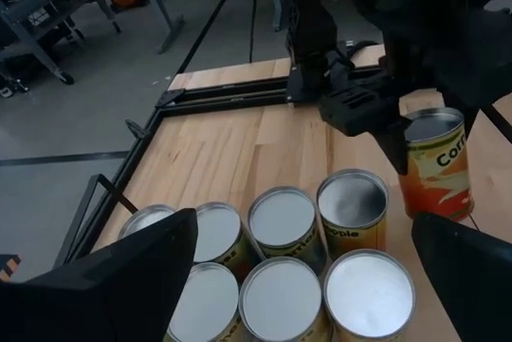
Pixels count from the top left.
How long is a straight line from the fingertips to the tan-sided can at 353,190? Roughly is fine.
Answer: 202 mm
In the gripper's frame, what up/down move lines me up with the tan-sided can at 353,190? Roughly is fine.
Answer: Down 63 mm
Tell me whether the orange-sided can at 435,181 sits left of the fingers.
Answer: No
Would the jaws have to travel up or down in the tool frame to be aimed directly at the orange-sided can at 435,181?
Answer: Down
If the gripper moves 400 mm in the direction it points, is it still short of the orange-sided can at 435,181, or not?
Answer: No
